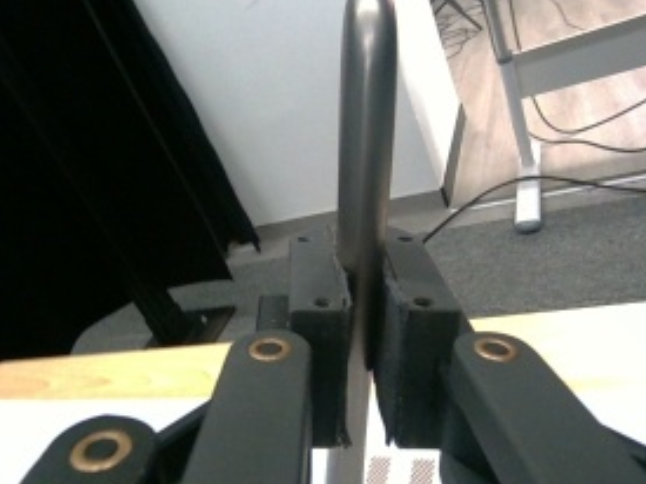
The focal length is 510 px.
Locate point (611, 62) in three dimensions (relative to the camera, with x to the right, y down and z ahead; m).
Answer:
(0.844, -0.526, 1.509)

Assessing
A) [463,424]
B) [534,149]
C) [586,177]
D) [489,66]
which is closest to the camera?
[463,424]

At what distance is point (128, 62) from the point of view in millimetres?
1676

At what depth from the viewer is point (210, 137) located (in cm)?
189.0

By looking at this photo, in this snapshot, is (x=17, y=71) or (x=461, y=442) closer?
(x=461, y=442)

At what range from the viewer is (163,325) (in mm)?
1609

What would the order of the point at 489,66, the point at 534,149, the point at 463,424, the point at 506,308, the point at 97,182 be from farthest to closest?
the point at 489,66 > the point at 534,149 > the point at 97,182 > the point at 506,308 > the point at 463,424

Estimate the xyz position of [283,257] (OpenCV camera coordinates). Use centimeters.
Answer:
(-15.2, 5.7, 192.5)

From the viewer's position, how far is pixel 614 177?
5.032 feet

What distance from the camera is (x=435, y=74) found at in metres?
1.949

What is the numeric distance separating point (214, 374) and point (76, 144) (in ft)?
3.943

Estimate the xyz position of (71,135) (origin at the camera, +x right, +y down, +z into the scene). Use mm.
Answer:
(-689, -293, 1371)

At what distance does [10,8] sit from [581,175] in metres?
1.658

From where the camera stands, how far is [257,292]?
5.852 ft

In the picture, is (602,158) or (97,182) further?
(602,158)

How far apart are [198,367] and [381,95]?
39.2cm

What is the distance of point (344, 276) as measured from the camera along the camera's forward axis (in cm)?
8.8

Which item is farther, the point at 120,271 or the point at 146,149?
the point at 120,271

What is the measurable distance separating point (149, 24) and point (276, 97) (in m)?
0.492

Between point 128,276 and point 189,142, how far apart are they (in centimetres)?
56.4

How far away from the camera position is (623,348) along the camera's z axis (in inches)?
11.50

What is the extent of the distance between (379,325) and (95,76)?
138.5cm

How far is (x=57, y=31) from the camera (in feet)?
4.024
